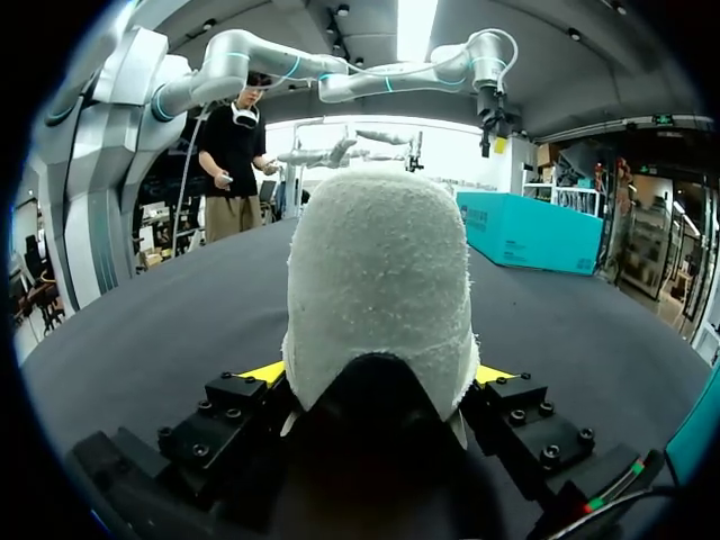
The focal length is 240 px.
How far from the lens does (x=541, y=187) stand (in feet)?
11.465

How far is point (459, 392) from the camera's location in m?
0.076

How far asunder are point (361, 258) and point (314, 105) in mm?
5445

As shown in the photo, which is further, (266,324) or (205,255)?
(205,255)

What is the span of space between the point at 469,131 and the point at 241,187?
4.515 m

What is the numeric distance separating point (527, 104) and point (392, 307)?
18.598 feet

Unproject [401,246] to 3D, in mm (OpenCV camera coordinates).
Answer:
(7, -8, 67)

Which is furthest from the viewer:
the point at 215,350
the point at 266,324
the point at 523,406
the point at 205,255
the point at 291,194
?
the point at 291,194

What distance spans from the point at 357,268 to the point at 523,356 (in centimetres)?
17.4

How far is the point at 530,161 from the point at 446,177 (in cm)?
212.9

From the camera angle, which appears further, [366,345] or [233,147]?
[233,147]

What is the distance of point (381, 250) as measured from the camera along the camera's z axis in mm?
66

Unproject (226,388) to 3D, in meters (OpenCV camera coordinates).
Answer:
(-0.052, 0.038, 0.062)

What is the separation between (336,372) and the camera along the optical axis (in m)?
0.069

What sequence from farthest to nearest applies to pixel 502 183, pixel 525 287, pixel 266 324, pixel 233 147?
pixel 502 183 → pixel 233 147 → pixel 525 287 → pixel 266 324

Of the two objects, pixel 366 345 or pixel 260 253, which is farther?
pixel 260 253

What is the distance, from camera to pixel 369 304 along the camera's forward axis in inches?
2.62

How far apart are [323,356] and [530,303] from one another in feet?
0.948

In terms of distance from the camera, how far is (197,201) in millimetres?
3052

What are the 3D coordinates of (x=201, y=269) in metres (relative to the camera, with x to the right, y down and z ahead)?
(-0.292, -0.012, 0.314)

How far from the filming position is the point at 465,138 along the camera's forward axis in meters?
3.924

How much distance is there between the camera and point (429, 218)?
0.223 ft

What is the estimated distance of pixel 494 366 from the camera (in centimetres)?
15.5
